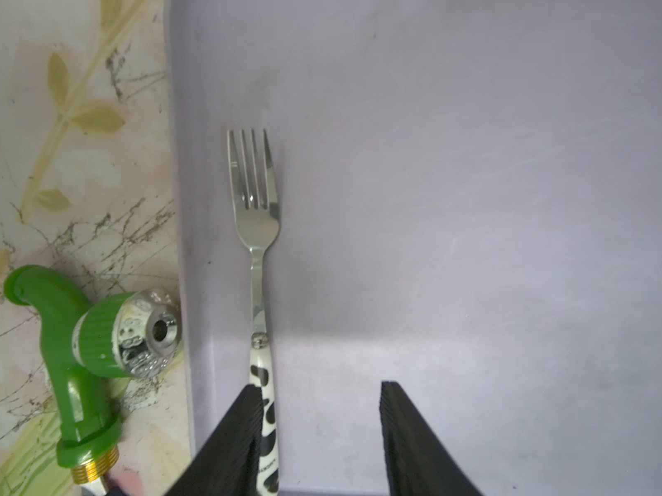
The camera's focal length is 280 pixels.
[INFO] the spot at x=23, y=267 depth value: 14.1 centimeters.
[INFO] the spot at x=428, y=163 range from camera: 13.8 centimeters.
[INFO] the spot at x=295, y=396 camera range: 15.3 centimeters.
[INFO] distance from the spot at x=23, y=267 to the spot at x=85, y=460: 9.9 centimeters.
